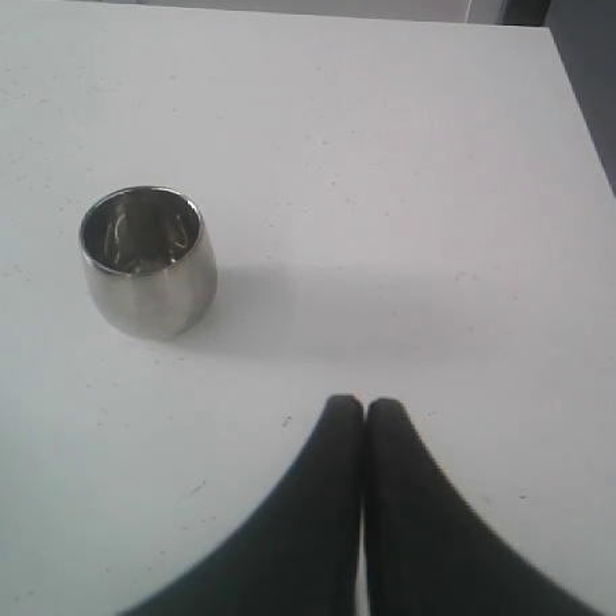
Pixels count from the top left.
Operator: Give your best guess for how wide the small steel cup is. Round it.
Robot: 7 centimeters
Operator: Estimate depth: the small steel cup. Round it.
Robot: 42 centimeters
